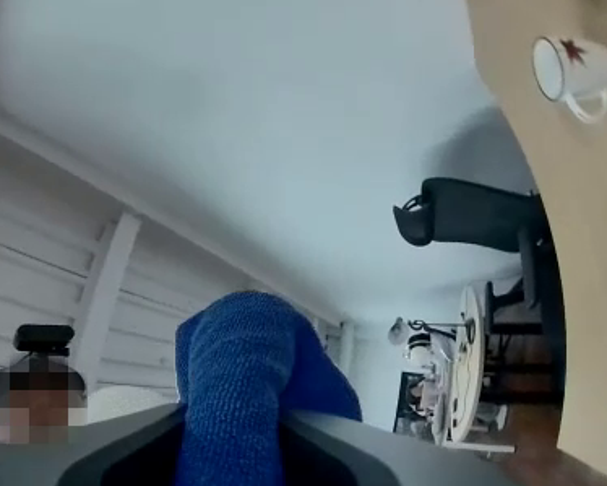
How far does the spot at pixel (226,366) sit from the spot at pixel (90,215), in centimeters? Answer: Approximately 195.1 cm.
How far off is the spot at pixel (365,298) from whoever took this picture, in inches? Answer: The spot at pixel (365,298) sits about 119.9 in away.
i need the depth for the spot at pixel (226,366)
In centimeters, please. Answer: Its depth is about 8.3 cm.
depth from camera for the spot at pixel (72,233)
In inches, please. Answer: 48.0 in.
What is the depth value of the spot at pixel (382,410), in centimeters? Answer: It's about 362.9 cm away.
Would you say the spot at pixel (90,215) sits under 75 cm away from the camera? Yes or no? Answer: no
